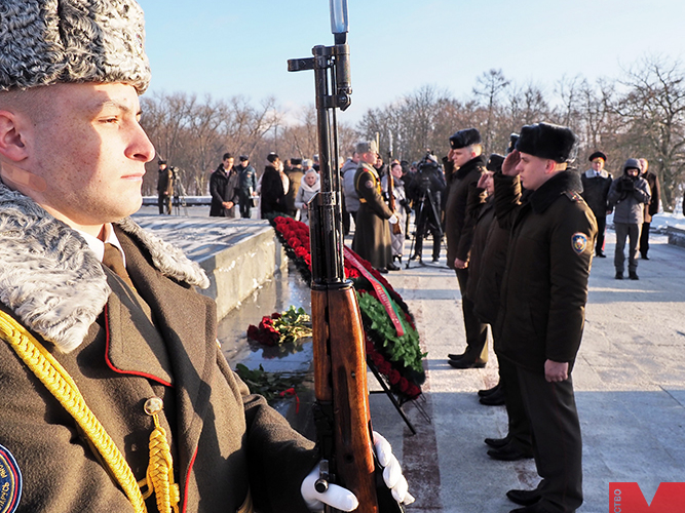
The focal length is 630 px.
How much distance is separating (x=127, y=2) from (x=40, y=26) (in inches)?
9.0

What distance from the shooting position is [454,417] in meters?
5.24

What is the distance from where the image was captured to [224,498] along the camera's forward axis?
1.46 metres

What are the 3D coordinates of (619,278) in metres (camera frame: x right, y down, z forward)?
(4.92, 0.38, 11.57)

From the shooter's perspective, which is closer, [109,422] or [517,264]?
[109,422]

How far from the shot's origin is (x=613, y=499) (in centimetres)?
395

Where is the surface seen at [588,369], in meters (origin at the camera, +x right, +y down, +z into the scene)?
(2.40, 1.10, 6.37)

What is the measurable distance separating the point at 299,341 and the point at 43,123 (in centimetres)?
378

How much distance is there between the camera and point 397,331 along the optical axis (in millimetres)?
4711

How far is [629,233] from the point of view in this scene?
11.9 metres

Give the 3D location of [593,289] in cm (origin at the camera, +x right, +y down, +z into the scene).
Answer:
(406, 53, 1055)

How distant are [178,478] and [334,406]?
1.72 feet

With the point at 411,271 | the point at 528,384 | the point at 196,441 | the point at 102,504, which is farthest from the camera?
the point at 411,271

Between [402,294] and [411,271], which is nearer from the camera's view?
[402,294]

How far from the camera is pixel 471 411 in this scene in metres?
5.35

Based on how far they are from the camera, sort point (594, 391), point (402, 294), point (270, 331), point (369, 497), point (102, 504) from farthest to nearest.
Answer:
1. point (402, 294)
2. point (594, 391)
3. point (270, 331)
4. point (369, 497)
5. point (102, 504)

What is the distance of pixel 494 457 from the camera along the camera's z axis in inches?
177

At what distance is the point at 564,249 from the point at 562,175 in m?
0.50

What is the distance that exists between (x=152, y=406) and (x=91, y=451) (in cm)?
14

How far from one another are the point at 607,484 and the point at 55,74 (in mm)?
4072

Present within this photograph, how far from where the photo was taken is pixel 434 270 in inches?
490

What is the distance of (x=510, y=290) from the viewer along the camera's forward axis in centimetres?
392

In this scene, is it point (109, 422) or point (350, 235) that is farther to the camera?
point (350, 235)
